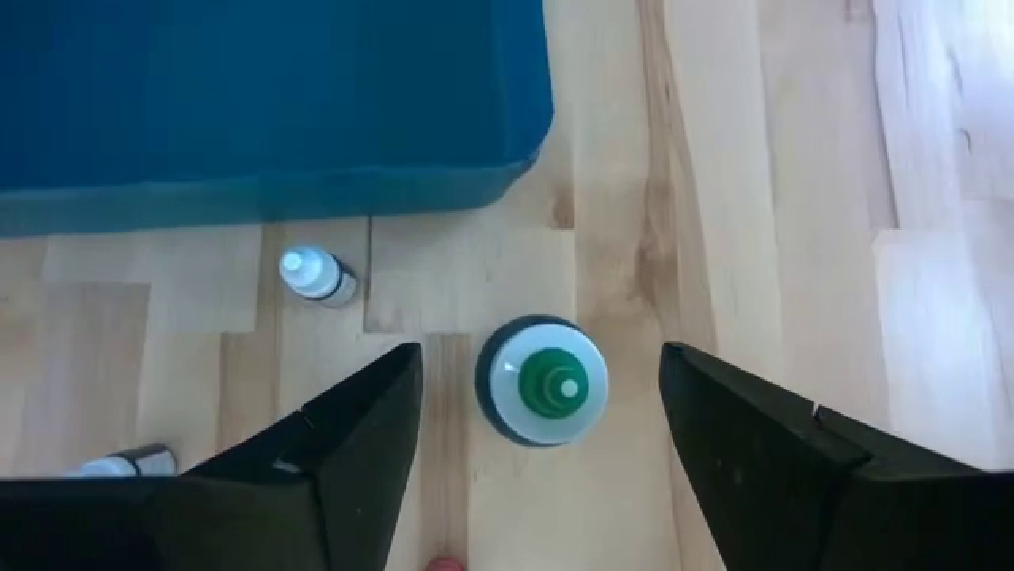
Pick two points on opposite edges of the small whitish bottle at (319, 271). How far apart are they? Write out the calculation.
True size ≈ 1.7 cm
Edge pixels: (307, 297), (329, 253)
Size in pixels = √((329 - 307)² + (297 - 253)²) = 49 px
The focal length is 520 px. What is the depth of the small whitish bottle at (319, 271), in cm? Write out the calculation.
Distance = focal length × true size / size in pixels = 520 × 1.7 / 49 = 18.0 cm
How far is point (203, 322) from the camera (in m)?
0.21
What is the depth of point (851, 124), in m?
0.23
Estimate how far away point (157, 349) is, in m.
0.21
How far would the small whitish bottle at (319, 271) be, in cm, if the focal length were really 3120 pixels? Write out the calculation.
Distance = focal length × true size / size in pixels = 3120 × 1.7 / 49 = 108.2 cm
